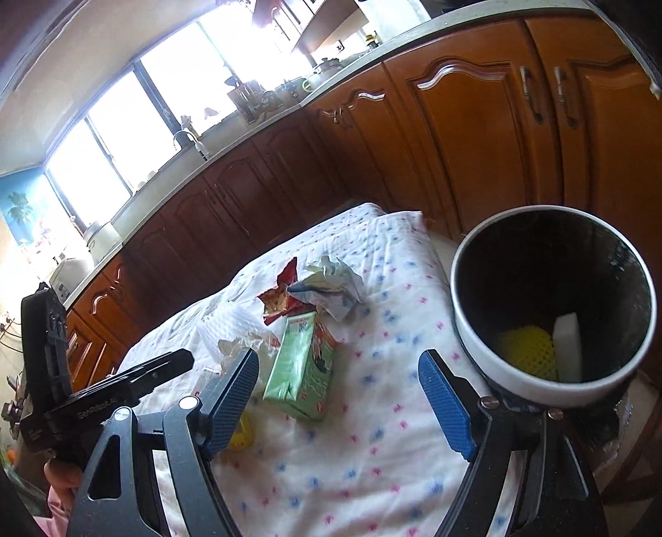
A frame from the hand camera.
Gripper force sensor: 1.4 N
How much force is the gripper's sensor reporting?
The gripper's force sensor is reporting 1.4 N.

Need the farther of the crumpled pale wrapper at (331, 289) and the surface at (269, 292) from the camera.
the surface at (269, 292)

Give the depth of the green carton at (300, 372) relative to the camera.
18.6 centimeters

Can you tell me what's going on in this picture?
A gripper is held over a spotted white cloth with a carton and crumpled wrappers on it, beside an open bin in a kitchen with wooden cabinets.

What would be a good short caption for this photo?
Gripper above kitchen litter beside a bin

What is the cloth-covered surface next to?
It is next to a row of brown wooden kitchen cabinets.

